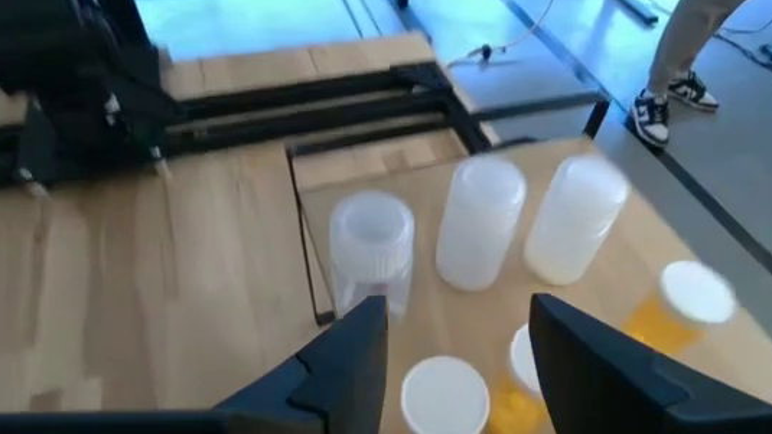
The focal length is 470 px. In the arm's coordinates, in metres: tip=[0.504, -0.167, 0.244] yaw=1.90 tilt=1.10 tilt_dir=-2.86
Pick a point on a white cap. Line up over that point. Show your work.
White cap: at (443, 390)
Spot straight below the gripper: (446, 381)
Gap right in the image ~ -0.001 m
Gap up in the image ~ -0.003 m
Image right, in the arm's axes = (cos(yaw), sin(yaw)) = (cos(1.90), sin(1.90)) = (-0.323, 0.946)
Image up, in the arm's axes = (-sin(yaw), cos(yaw)) = (-0.946, -0.323)
Move = gap right * image right + gap up * image up = -0.001 * (-0.323, 0.946) + (-0.003) * (-0.946, -0.323) = (0.003, 0.000) m
Target = tip + move = (0.504, -0.167) + (0.003, 0.000) = (0.507, -0.167) m
Distance to move = sqrt(0.003**2 + 0.000**2) = 0.003 m
Lined up before moving (within 0.02 m)? 0.003 < 0.02, so yes
